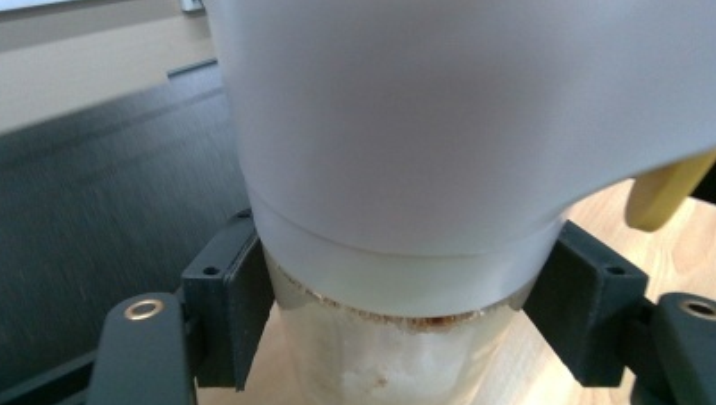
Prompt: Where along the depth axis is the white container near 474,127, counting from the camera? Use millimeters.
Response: About 41 millimeters.

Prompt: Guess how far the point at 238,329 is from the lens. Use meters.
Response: Estimated at 0.072 meters.

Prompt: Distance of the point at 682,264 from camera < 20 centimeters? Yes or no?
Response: No.

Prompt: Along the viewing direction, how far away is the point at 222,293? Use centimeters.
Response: Roughly 6.7 centimeters.

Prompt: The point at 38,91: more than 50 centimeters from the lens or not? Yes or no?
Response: Yes.

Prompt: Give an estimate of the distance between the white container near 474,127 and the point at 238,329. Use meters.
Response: They're about 0.057 meters apart.

